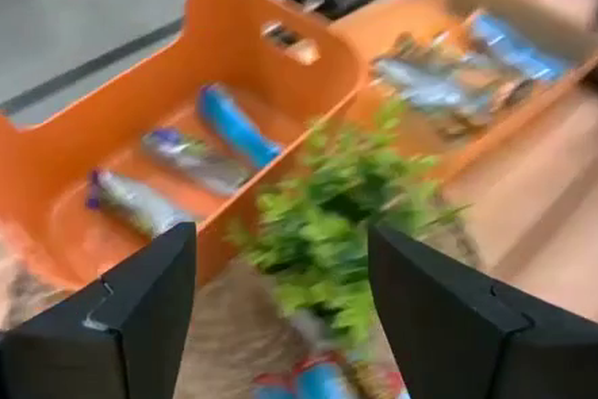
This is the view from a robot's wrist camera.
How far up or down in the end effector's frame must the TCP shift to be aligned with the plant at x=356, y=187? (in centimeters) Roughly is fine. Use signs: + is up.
-3

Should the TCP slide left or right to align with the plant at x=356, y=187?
right

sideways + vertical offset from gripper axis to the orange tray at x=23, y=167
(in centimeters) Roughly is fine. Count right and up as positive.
-18, -6

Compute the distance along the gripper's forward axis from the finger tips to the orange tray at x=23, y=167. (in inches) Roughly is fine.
9

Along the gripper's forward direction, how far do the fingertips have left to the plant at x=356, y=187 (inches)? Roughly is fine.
5

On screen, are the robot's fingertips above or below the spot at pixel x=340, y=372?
above

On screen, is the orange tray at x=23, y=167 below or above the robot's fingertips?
above

